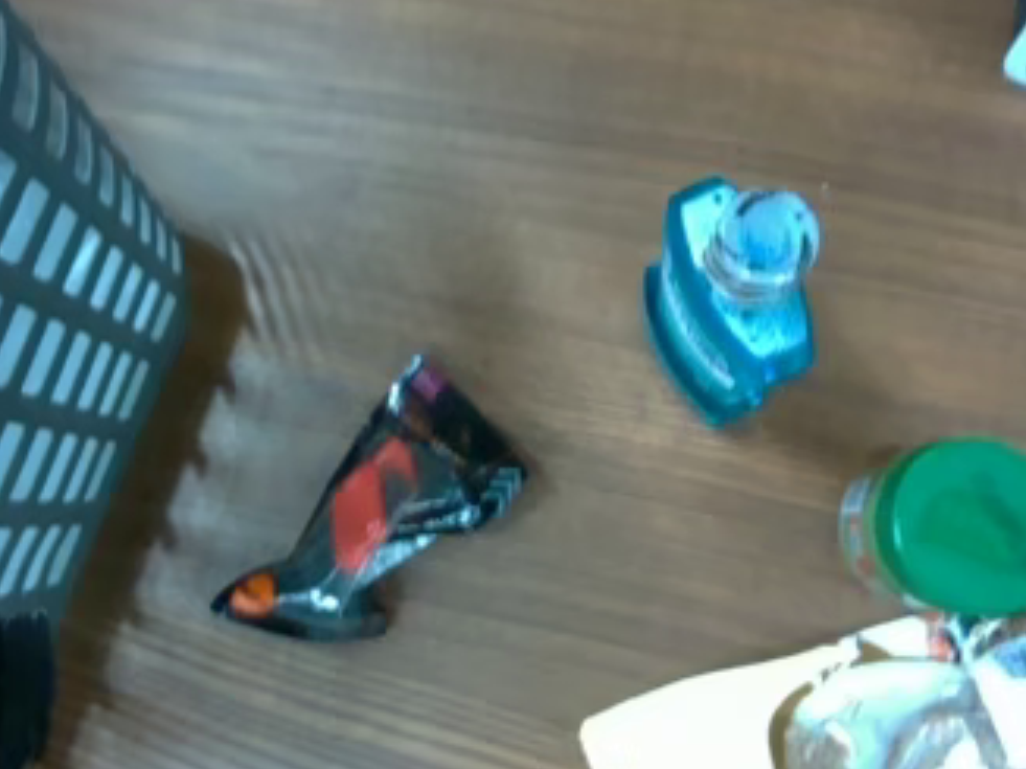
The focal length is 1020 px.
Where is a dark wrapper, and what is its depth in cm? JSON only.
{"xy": [428, 478], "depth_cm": 45.0}
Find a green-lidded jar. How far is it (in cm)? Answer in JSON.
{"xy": [952, 525], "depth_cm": 37.5}
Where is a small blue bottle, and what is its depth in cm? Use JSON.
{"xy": [742, 236], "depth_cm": 30.9}
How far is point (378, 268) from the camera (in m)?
0.49
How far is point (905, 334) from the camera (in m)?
0.48
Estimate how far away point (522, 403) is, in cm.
47.5
